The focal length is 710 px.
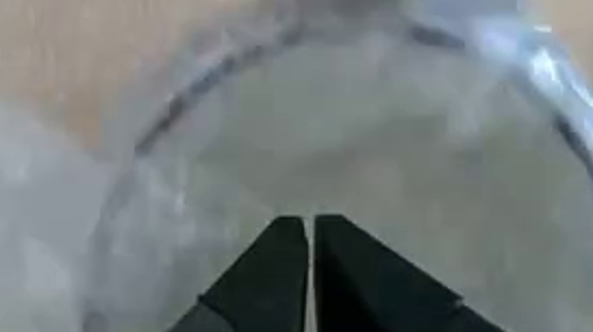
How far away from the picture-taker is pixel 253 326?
6.9 cm

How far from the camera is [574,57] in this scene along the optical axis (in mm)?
257

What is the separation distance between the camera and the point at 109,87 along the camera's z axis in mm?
218

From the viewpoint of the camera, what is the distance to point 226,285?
0.258 ft
